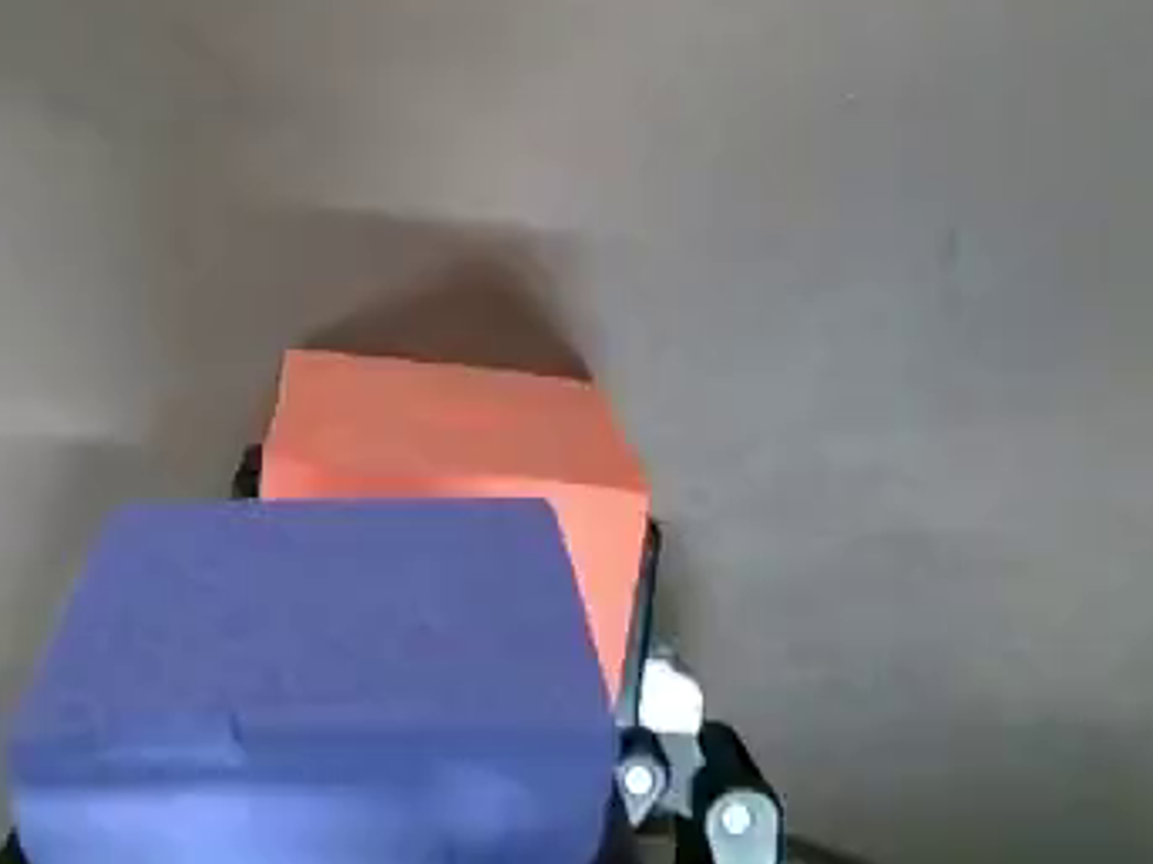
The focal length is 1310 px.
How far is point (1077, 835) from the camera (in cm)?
29.6
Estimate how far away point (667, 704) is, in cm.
22.4
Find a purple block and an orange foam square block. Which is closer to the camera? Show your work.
Purple block: pixel (310, 754), depth ≈ 11.7 cm
Orange foam square block: pixel (368, 428), depth ≈ 21.1 cm
Comparison: 11.7 < 21.1
Answer: purple block
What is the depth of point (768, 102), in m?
0.250
